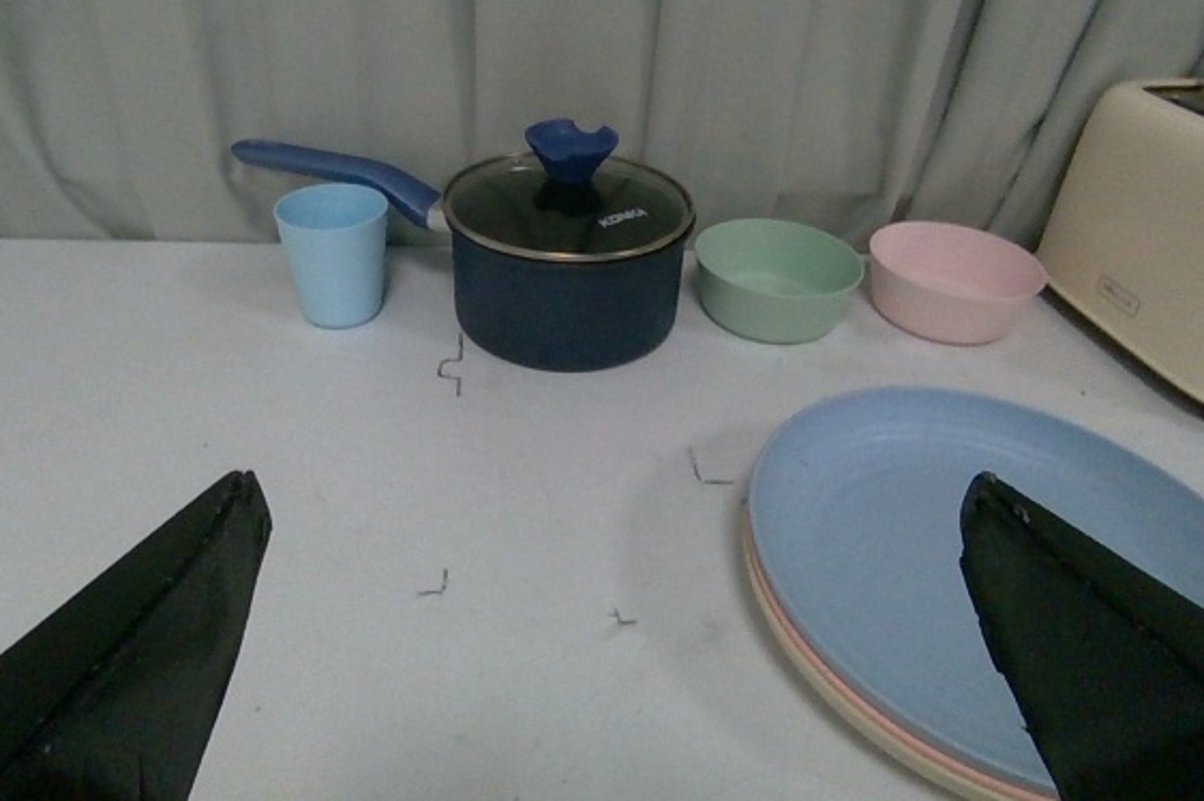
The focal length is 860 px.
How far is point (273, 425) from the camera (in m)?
0.513
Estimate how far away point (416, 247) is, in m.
0.704
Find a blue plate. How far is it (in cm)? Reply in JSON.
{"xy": [858, 485], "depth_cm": 45.3}
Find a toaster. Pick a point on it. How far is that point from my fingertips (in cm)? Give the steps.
Where the fingertips would meet: at (593, 479), depth ≈ 10.2 cm
Toaster: at (1121, 249), depth ≈ 58.3 cm
Ahead = object depth - fingertip depth = 58.3 - 10.2 = 48.1 cm
Right of the fingertips ≈ 40.6 cm
Down from the fingertips ≈ -5.6 cm
Straight-line distance = √(ahead² + right² + down²) = √(48.1² + 40.6² + (-5.6)²) = 63.2 cm
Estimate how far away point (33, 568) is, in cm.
41.7
